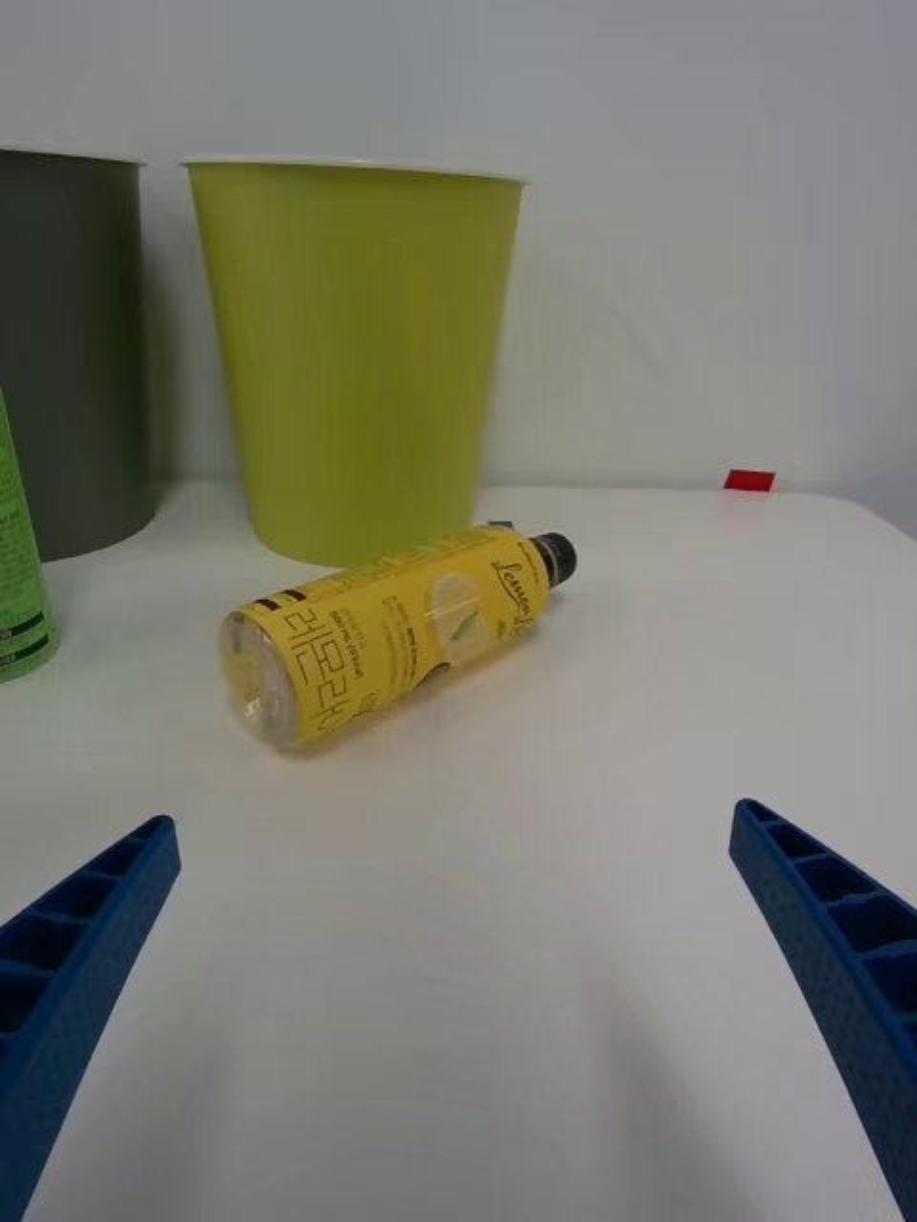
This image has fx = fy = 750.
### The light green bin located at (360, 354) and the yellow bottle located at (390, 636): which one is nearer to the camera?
yellow bottle

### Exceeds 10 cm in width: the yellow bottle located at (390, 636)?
No.

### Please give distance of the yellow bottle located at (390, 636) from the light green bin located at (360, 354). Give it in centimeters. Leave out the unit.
18.2

